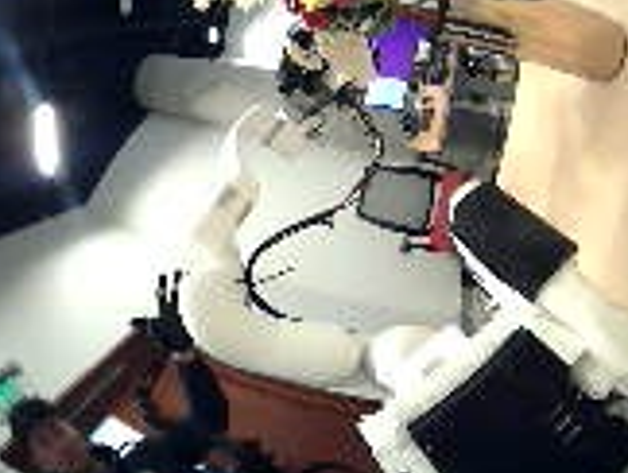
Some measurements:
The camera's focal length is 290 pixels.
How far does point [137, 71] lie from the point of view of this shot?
about 100in

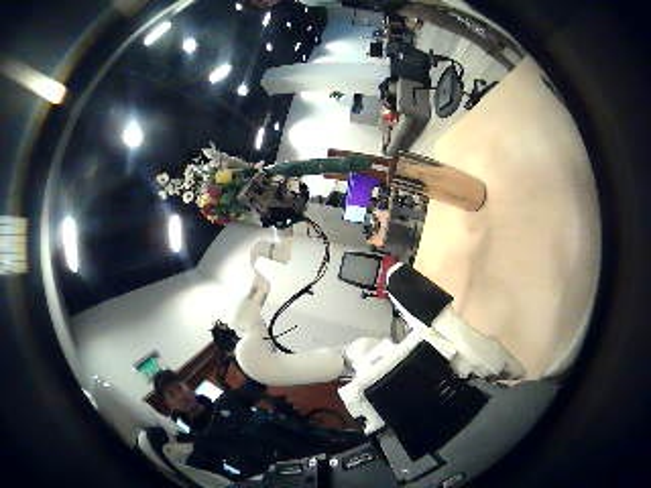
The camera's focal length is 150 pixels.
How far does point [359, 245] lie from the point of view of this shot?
about 108in

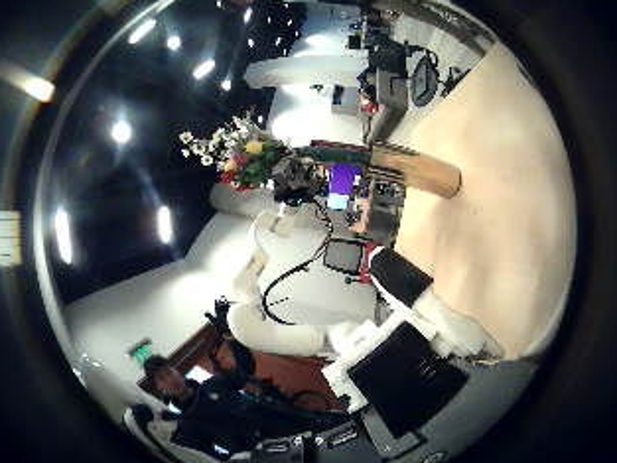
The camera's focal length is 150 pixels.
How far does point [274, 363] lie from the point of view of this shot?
about 50in

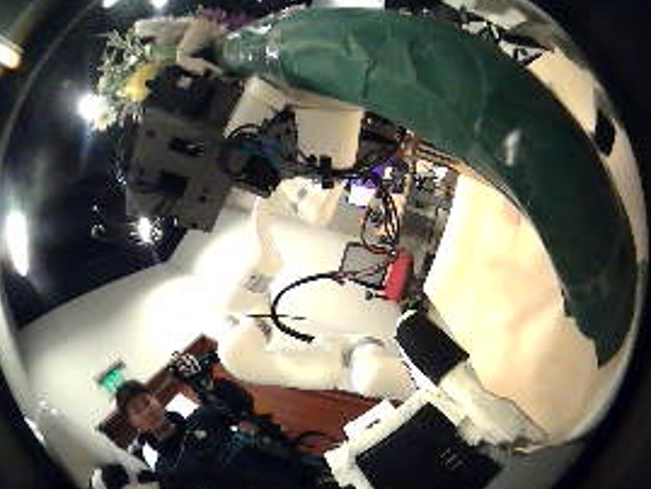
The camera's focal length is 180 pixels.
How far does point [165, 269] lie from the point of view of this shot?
about 79in

